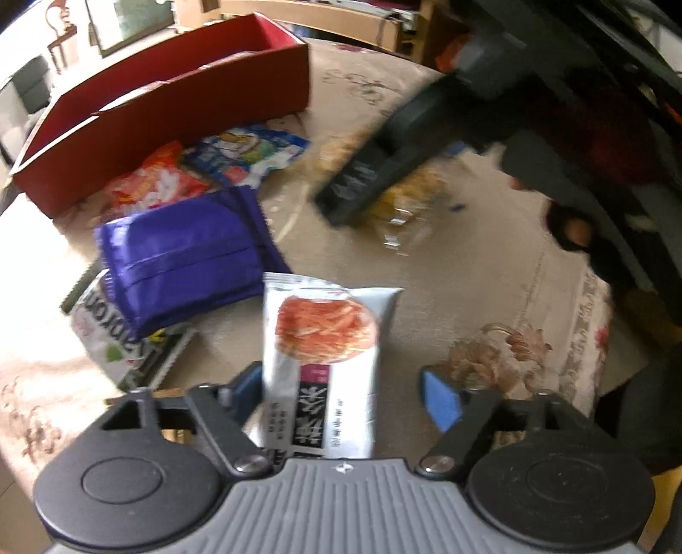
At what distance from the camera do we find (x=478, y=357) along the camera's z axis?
0.165m

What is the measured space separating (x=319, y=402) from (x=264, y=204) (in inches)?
5.45

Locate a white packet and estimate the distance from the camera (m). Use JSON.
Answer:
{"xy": [323, 353], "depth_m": 0.130}

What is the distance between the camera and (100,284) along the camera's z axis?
0.467ft

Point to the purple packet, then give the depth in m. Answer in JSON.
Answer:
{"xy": [183, 260], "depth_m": 0.149}

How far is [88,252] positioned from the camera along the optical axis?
0.185 meters

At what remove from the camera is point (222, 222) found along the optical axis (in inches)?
6.59

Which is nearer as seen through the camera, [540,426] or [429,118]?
[540,426]

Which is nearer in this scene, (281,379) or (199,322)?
(281,379)

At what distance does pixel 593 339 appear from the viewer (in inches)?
6.78

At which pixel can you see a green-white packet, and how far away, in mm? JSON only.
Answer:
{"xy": [115, 340], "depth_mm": 138}

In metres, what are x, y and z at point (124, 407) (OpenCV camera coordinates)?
(-0.067, 0.034, 0.075)

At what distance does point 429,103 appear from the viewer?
9.2cm

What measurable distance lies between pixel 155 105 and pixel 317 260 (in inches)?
7.19

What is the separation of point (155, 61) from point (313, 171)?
286 mm

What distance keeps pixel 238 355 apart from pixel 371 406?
7.6 centimetres

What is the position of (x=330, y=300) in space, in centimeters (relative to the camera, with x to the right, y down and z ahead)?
(-0.5, 0.2, 13.3)

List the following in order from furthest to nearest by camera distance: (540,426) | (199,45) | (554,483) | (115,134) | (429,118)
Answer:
(199,45) → (115,134) → (429,118) → (540,426) → (554,483)

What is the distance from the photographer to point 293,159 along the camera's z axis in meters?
0.210

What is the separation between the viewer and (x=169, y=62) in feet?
0.869
